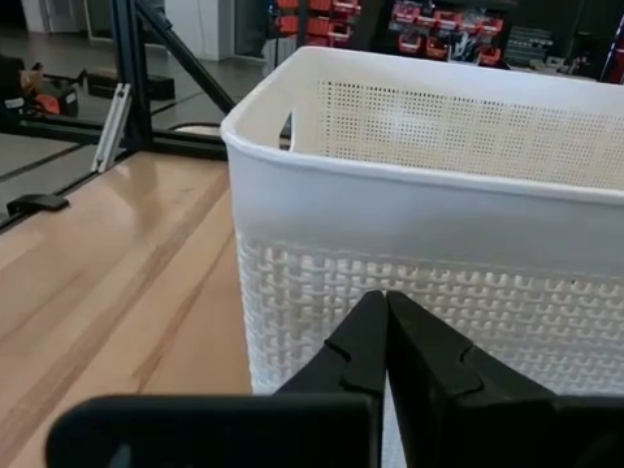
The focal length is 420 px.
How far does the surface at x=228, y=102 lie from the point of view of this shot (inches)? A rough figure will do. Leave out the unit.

26

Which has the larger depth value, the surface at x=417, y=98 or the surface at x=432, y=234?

surface at x=417, y=98

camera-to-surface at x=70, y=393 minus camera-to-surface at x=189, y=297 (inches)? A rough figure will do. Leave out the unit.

-4

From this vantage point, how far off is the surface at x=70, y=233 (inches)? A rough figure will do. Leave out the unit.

18

